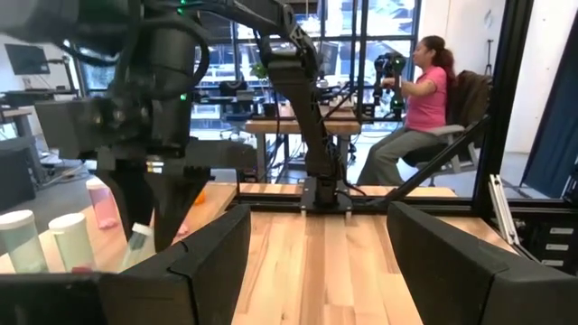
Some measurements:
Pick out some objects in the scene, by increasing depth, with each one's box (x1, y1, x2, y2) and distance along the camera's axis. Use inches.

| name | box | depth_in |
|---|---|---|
| clear bottle with white cap | [49, 213, 96, 272] | 10.0 |
| clear bottle with white cap | [0, 210, 49, 273] | 10.3 |
| wooden desk | [41, 183, 511, 325] | 20.1 |
| computer monitor | [5, 44, 50, 75] | 125.4 |
| black office chair | [219, 80, 252, 140] | 166.0 |

